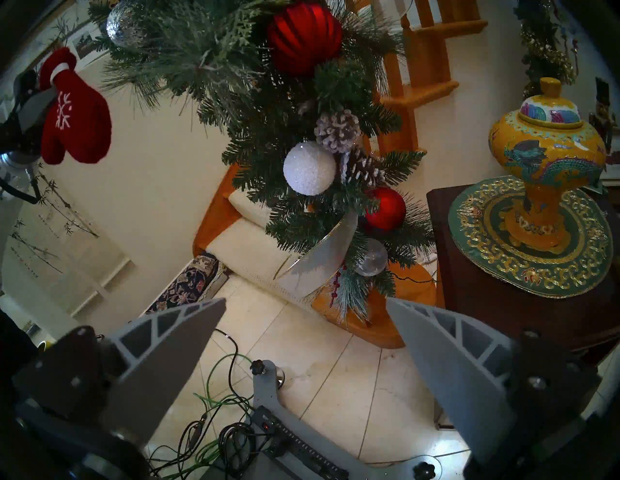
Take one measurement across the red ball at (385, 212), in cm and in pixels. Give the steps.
Physical size ≈ 6.8 cm
Endpoints: (382, 229), (390, 188)
Size in pixels = √((390 - 382)² + (229 - 188)²) = 42 px
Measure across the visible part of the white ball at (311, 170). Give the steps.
Physical size ≈ 6.5 cm
Endpoints: (287, 154), (330, 184)
Size in pixels = √((330 - 287)² + (184 - 154)²) = 52 px
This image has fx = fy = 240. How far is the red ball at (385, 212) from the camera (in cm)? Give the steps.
Depth = focal length · physical size / size in pixels = 240 · 6.8 / 42 = 38.9 cm
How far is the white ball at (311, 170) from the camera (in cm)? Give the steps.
Depth = focal length · physical size / size in pixels = 240 · 6.5 / 52 = 30.0 cm
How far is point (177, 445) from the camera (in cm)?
84.3
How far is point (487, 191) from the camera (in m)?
0.368
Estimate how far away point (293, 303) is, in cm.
123.0
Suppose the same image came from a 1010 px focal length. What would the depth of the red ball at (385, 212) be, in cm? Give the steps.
Depth = focal length · physical size / size in pixels = 1010 · 6.8 / 42 = 163.5 cm
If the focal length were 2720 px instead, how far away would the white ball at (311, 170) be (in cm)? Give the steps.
Depth = focal length · physical size / size in pixels = 2720 · 6.5 / 52 = 340.0 cm
